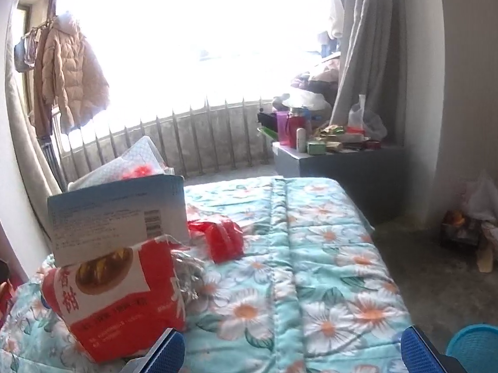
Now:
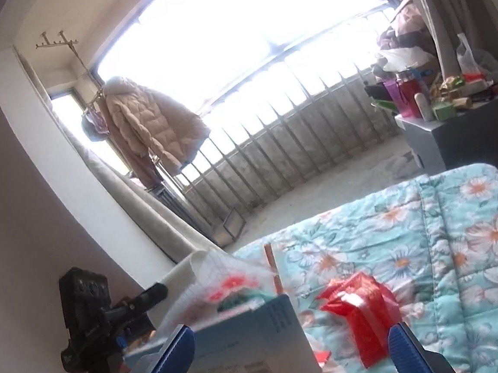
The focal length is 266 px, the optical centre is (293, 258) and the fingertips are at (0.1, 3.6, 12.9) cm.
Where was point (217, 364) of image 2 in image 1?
[124, 208]
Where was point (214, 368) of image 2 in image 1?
[121, 210]
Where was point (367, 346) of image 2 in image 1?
[218, 249]
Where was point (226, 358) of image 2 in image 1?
[133, 203]
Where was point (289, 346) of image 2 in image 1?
[176, 207]
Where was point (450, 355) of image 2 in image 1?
[277, 260]
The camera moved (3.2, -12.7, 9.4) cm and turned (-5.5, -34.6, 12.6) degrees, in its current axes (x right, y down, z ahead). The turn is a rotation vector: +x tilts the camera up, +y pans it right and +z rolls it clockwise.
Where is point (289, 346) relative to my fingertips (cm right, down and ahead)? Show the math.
Match in image 1: (176, 207)
Lens distortion: large, but it has little effect on this depth
With the camera's turn undone = (176, 207) rotated by (5.5, 34.6, -12.6) degrees = (332, 193)
Disparity in y = 193 − 346 = -153 px
Pixels from centre = 193 − 258 = -65 px
Depth = (focal length × move down − pixels from centre × move ahead) / disparity = (266 × (-12.7) − (-65) × 9.4) / (-153) = (-3378.2 − (-611)) / (-153) = -2767.2 / (-153) = 18.1 cm
Right of the camera ≈ -0.2 cm
Down from the camera ≈ 6.2 cm
From the fingertips = (right, down, depth) − fingertips = (-0.2, 6.2, 18.1) − (0.1, 3.6, 12.9) = (-0.3, 2.6, 5.2) cm
Between the fingers? no
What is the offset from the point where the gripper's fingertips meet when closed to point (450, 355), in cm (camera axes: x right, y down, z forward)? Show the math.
Match in image 1: (277, 260)
Lens distortion: too large to triangulate
Depth ≈ 18.5 cm
Right of the camera ≈ 13.3 cm
Down from the camera ≈ 8.2 cm
From the fingertips = (right, down, depth) − fingertips = (13.3, 8.2, 18.5) − (0.1, 3.6, 12.9) = (13.2, 4.6, 5.6) cm
Between the fingers? no
